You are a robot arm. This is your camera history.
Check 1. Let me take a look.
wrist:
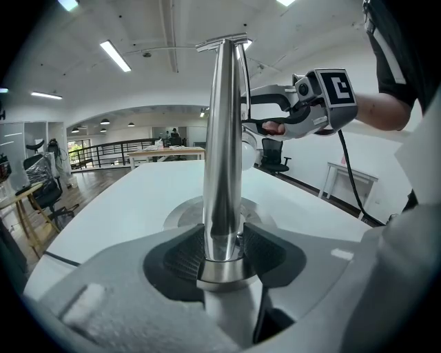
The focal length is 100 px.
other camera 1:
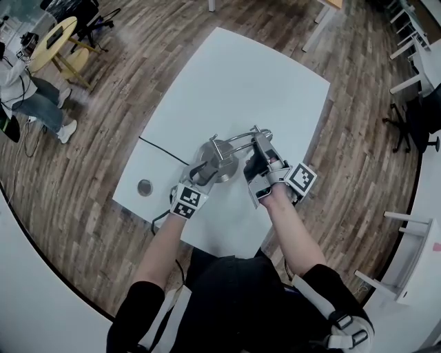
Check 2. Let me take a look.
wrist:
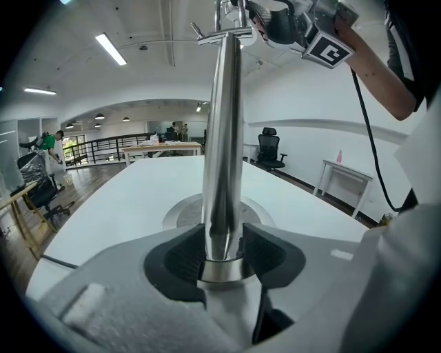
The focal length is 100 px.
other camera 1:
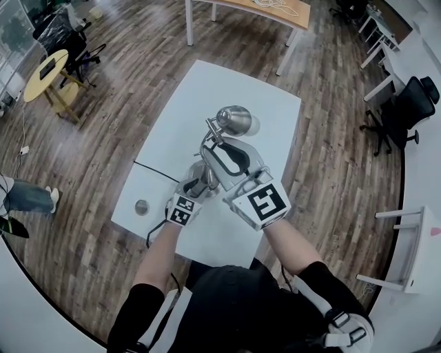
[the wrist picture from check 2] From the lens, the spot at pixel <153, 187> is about 254 millimeters away.
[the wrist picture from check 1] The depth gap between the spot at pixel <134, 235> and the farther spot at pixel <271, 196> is 127 millimeters.
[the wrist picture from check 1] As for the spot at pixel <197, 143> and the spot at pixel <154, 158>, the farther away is the spot at pixel <197, 143>.
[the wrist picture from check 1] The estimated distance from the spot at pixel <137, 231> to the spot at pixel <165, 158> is 4756 millimeters.
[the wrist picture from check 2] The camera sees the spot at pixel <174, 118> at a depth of 4472 millimeters.
